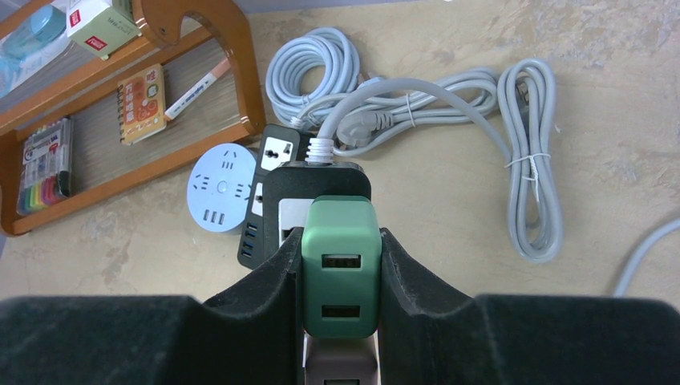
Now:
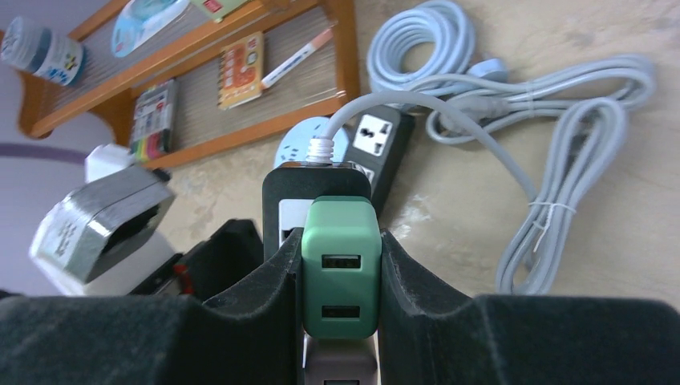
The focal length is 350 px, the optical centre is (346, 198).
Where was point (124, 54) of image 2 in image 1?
[2, 96]
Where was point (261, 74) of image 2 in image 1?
[164, 106]
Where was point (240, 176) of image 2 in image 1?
[153, 211]
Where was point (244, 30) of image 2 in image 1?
[140, 63]
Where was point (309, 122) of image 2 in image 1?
[217, 149]
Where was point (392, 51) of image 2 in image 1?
[288, 76]
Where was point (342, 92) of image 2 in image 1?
[245, 118]
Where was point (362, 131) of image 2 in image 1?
[267, 152]
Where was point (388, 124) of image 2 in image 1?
[290, 144]
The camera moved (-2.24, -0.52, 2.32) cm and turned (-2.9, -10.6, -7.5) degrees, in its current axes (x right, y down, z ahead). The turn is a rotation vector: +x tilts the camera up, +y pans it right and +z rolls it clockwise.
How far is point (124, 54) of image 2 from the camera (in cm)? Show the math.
In image 1: (2, 96)
Lens distortion: small
Corrected for the turn = (2, 96) rotated by (2.9, 10.6, 7.5) degrees = (121, 57)
Disparity in x = 121 - 124 = -3 px, too small to triangulate
Depth ≈ 41.8 cm
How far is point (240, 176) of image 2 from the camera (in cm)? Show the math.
In image 1: (153, 211)
Lens distortion: small
Corrected for the turn = (153, 211) rotated by (2.9, 10.6, 7.5) degrees = (231, 174)
Disparity in x = 231 - 240 = -9 px, too small to triangulate
Depth ≈ 50.7 cm
